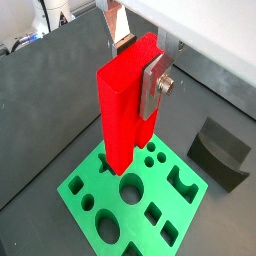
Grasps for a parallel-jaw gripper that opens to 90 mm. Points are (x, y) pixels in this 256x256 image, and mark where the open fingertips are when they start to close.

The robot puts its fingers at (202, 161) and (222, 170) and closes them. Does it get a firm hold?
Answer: No

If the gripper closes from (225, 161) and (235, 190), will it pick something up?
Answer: Yes

